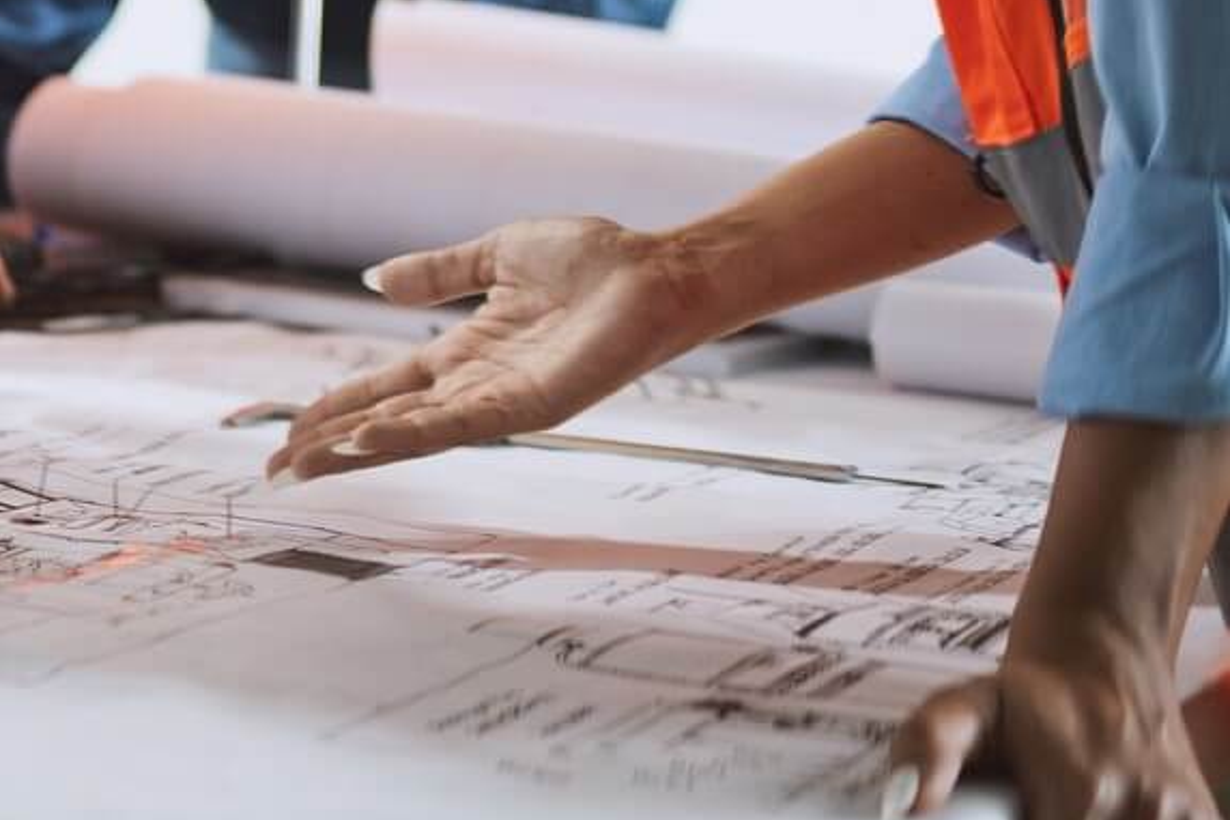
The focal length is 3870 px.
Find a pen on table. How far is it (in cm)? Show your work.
Pixel: (635, 453)
Edge pixels: (222, 420), (945, 485)
Apparent size = sqrt((945 - 222)**2 + (485 - 420)**2) = 726 px
Physical size ~ 22.5 cm
Distance from the camera = focal length * physical size / apparent size = 3870 * 22.5 / 726 = 119.9 cm
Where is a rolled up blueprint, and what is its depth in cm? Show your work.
Pixel: (370, 181)
Edge pixels: (9, 147), (1041, 276)
Apparent size = sqrt((1041 - 9)**2 + (276 - 147)**2) = 1040 px
Physical size ~ 39.9 cm
Distance from the camera = focal length * physical size / apparent size = 3870 * 39.9 / 1040 = 148.5 cm
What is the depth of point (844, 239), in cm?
118.5
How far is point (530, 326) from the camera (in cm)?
116.9
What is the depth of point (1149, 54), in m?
0.94
